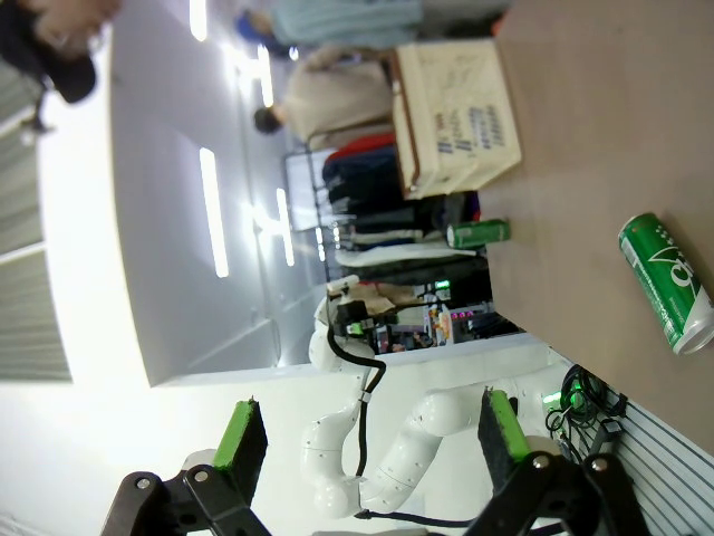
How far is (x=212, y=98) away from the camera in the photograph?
11.355 ft

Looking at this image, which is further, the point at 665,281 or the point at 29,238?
the point at 29,238

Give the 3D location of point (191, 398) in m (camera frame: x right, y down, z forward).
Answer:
(-0.785, 0.587, 1.735)

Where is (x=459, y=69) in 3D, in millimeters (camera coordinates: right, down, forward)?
(195, -395, 707)

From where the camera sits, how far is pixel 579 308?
0.556 m

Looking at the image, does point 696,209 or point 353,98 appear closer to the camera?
point 696,209

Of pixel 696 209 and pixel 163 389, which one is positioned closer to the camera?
pixel 696 209

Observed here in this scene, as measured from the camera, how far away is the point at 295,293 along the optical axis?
4.668 meters

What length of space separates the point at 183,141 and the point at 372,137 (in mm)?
1576

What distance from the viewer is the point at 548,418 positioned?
823 millimetres

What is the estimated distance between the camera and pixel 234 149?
12.608 ft

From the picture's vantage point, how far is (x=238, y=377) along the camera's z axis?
5.877ft

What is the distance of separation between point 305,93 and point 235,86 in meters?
2.529

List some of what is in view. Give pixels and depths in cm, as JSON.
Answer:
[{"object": "upright can", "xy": [479, 233], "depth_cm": 86.4}, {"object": "basket", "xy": [457, 117], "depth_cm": 71.3}]

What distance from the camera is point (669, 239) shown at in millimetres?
294

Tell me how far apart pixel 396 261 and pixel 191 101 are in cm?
235.7

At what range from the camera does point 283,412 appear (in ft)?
5.423

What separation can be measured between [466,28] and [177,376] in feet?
8.623
